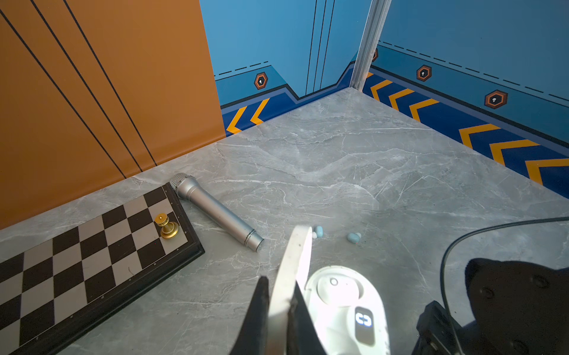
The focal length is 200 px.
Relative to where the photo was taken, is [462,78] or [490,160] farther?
[462,78]

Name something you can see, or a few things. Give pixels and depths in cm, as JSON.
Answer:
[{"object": "open white case", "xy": [344, 306], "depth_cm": 10.1}]

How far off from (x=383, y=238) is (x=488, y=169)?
38.4 centimetres

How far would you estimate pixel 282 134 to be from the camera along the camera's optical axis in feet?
1.955

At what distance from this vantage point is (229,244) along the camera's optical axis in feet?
1.226

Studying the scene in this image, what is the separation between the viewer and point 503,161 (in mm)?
574

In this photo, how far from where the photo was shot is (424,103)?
2.229 feet

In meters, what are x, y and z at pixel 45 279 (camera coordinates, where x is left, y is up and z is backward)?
(0.344, -0.147, -0.296)

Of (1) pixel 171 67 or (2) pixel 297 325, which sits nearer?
(2) pixel 297 325

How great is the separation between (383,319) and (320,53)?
71.3 cm

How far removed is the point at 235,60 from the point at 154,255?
1.437 feet

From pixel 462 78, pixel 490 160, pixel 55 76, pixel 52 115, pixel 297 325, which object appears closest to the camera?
pixel 297 325

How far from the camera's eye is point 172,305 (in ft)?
1.017

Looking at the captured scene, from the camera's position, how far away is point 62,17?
30.3 cm

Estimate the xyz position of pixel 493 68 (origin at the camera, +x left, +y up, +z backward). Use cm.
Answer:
(-56.8, 25.9, -52.4)

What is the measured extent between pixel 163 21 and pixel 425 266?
2.098 ft

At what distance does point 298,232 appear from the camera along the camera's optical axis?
3.94 inches

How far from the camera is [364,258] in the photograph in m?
0.362
